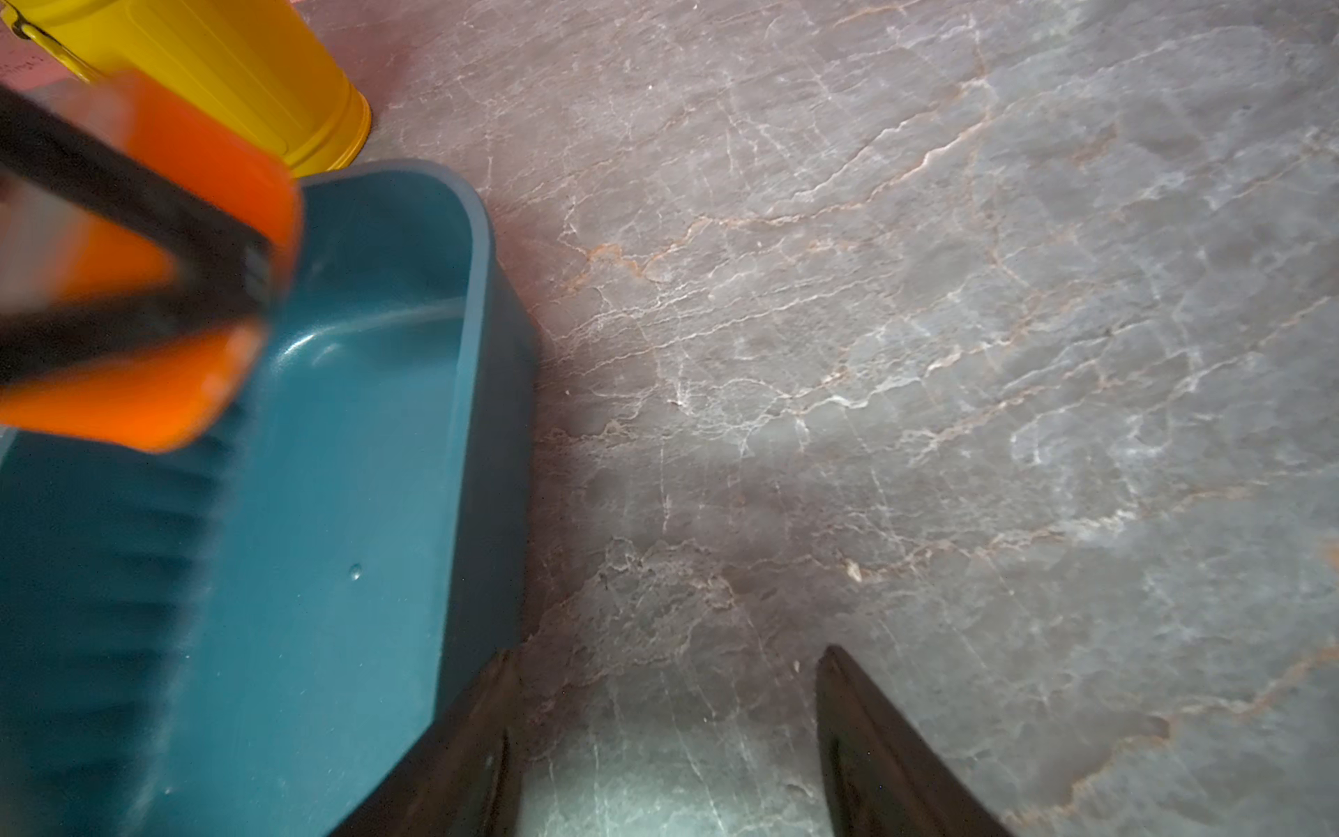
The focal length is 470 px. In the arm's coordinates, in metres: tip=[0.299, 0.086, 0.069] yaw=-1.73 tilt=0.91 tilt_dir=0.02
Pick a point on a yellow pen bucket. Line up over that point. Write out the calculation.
Yellow pen bucket: at (239, 56)
Going straight down, the gripper lands at: (704, 665)
Error right in the picture ≈ -0.205 m
Error up in the picture ≈ 0.238 m
Picture right, in the arm's axes = (cos(yaw), sin(yaw)) = (cos(-1.73), sin(-1.73)) = (-0.159, -0.987)
Picture up, in the arm's axes = (-sin(yaw), cos(yaw)) = (0.987, -0.159)
Move = error right × picture right + error up × picture up = -0.205 × (-0.159, -0.987) + 0.238 × (0.987, -0.159) = (0.268, 0.164) m
Goal = tip + move = (0.299, 0.086) + (0.268, 0.164) = (0.567, 0.250) m
Length of the move = √(0.268² + 0.164²) = 0.314 m
Already lined up (within 0.02 m)? 0.314 ≥ 0.02, so no
